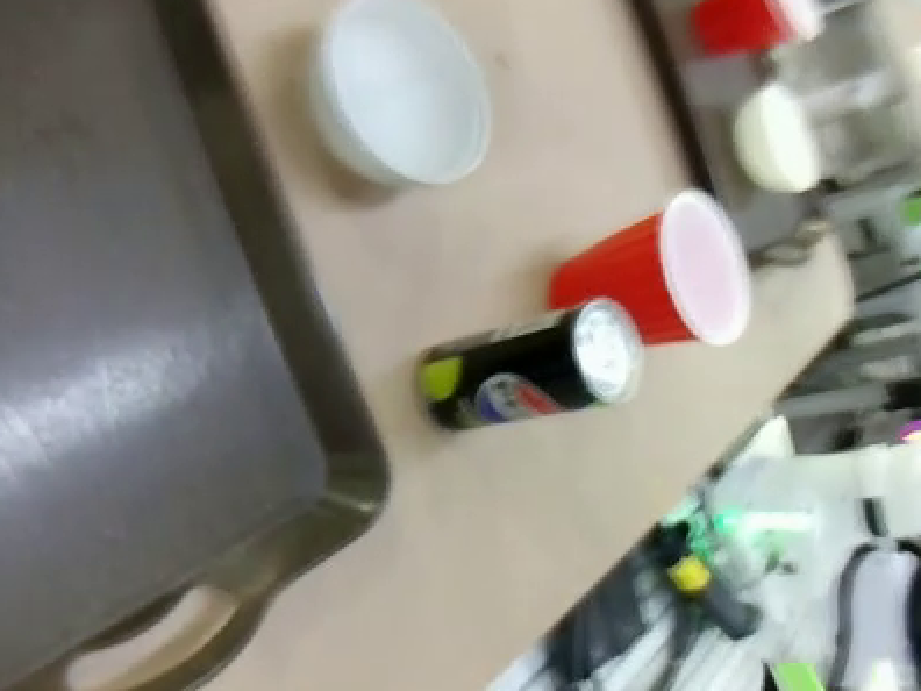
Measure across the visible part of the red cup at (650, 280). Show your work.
True span ~ 8.6 cm
Edges: (621, 231), (687, 341)
Span in the image = sqrt((687 - 621)**2 + (341 - 231)**2) = 128 px
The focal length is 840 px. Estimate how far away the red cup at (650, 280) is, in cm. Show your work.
Distance from the camera = focal length * true span / span in the image = 840 * 8.6 / 128 = 56.4 cm
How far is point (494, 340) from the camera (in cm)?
45.4
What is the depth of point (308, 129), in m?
0.464
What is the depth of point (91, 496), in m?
0.335
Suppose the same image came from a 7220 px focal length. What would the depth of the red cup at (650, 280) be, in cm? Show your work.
Distance from the camera = focal length * true span / span in the image = 7220 * 8.6 / 128 = 485.1 cm
